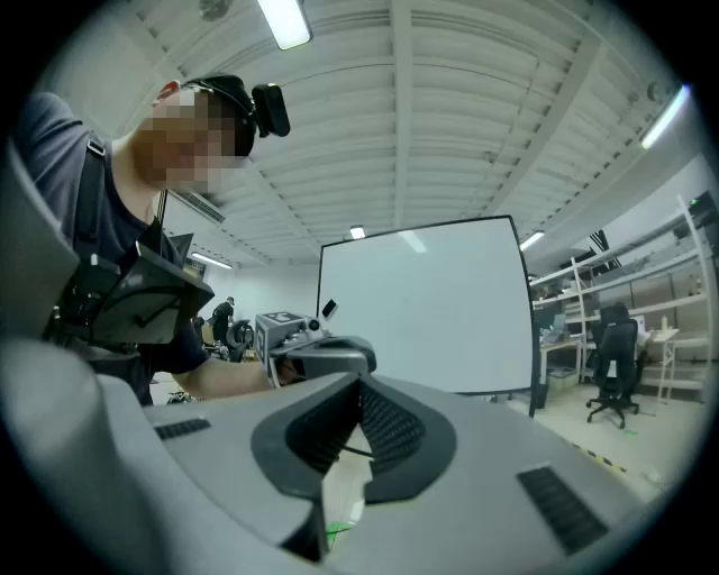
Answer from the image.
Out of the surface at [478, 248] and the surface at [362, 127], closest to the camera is the surface at [478, 248].
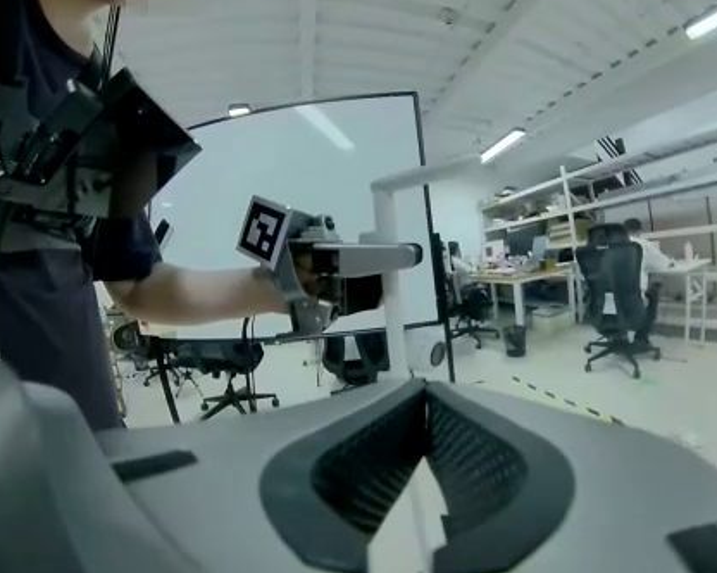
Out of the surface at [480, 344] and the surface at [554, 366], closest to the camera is the surface at [554, 366].
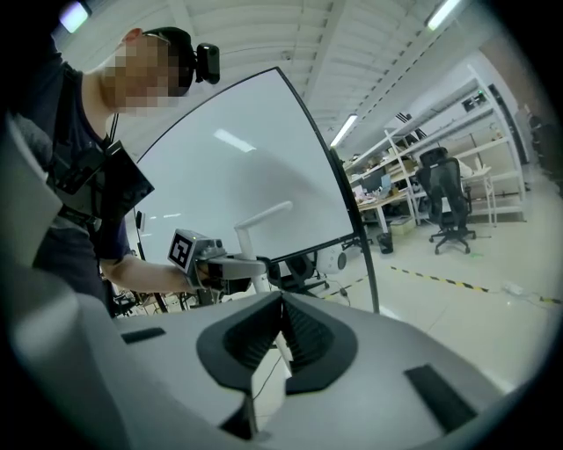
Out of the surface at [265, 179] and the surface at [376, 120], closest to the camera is the surface at [265, 179].
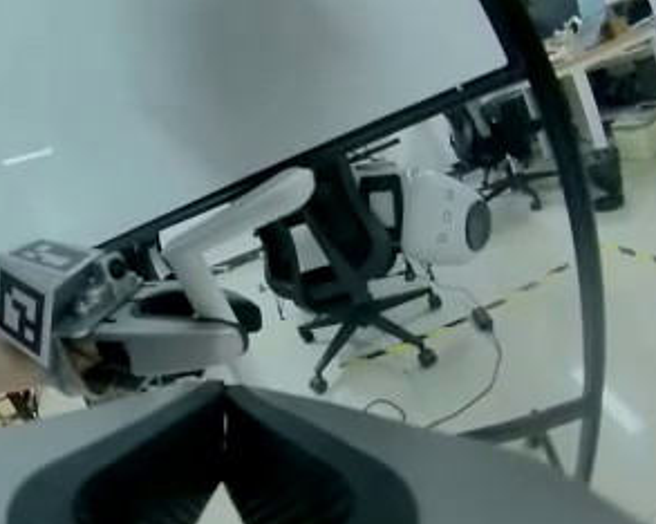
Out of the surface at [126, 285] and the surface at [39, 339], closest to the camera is the surface at [39, 339].
